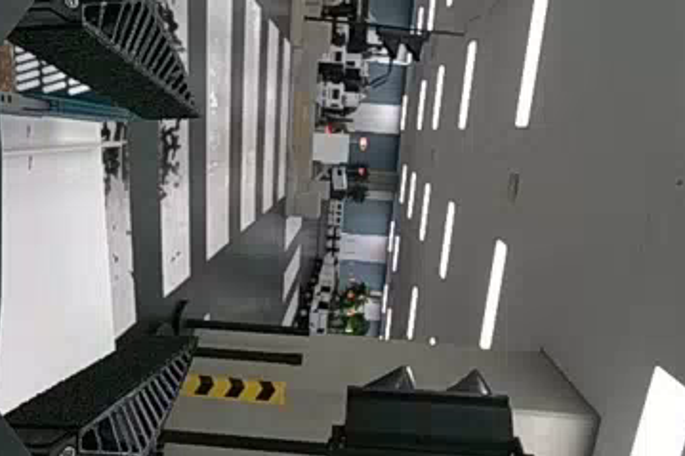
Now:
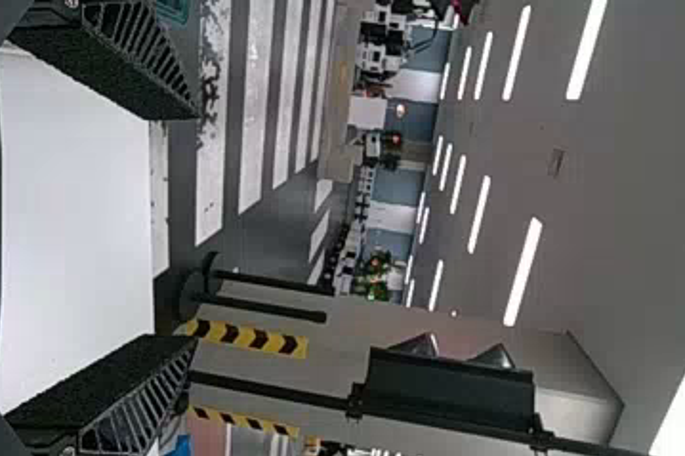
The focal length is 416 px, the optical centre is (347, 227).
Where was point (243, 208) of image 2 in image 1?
[211, 254]
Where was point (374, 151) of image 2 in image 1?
[341, 184]
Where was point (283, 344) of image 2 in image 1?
[260, 391]
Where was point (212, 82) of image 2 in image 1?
[173, 133]
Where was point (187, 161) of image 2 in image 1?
[151, 214]
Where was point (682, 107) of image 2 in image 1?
[617, 131]
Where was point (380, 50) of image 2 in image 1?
[339, 88]
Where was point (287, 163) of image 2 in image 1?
[254, 203]
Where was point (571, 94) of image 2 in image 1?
[520, 121]
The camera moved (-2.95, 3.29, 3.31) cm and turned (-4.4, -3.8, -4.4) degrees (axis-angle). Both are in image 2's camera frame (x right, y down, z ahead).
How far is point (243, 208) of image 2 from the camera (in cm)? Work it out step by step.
In image 1: (211, 254)
Lens distortion: small
With the camera's turn undone = (211, 254) rotated by (4.4, 3.8, 4.4) degrees = (241, 213)
Shift in y = 213 - 208 = 5 px, too small to triangulate
Depth ~ 342.6 cm
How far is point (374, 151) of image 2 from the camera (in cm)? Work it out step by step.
In image 1: (341, 184)
Lens distortion: small
With the camera's turn undone = (341, 184) rotated by (4.4, 3.8, 4.4) degrees = (373, 152)
Shift in x = 373 - 374 = -1 px, too small to triangulate
Depth ~ 1380.6 cm
